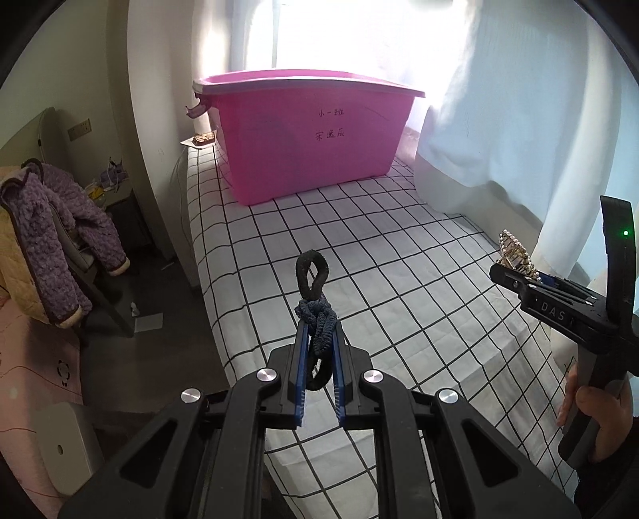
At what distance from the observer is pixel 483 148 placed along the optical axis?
0.939ft

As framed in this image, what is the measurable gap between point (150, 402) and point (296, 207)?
990 mm

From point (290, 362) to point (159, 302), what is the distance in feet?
4.100

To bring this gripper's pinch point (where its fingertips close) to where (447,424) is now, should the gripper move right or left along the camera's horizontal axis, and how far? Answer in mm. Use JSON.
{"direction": "right", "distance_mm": 37}

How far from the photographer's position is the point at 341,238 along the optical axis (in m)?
0.317

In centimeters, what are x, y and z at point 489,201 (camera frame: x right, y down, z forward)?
(29.9, -11.5, 34.7)

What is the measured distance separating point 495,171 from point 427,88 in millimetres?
222

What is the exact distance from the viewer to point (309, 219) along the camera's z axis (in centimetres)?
33.9

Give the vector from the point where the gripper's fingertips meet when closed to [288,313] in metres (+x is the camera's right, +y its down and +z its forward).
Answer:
(-0.031, 0.011, 0.108)

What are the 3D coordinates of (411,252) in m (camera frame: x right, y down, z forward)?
(0.123, -0.019, 0.313)

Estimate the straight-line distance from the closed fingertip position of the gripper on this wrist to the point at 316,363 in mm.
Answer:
24

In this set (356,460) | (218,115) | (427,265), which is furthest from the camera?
(427,265)

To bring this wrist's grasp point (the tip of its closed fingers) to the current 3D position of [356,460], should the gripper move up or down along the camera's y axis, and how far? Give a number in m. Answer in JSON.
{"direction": "down", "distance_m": 0.121}

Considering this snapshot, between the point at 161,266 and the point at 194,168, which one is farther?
the point at 161,266

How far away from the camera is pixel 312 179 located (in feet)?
1.195

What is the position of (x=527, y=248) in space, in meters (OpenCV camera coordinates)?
(0.343, -0.030, 0.296)

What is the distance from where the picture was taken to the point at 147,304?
102.1 cm

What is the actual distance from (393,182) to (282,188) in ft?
0.717

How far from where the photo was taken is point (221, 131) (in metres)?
0.262

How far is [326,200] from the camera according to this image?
0.374 m

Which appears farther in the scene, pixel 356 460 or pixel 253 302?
pixel 253 302

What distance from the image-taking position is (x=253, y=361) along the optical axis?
0.204 meters

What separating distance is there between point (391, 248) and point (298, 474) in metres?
0.279

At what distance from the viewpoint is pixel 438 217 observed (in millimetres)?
375

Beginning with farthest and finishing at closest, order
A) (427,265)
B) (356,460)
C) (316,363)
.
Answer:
(427,265) > (356,460) > (316,363)

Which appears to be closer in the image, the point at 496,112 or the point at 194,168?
the point at 496,112

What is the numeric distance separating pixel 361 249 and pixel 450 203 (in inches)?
8.12
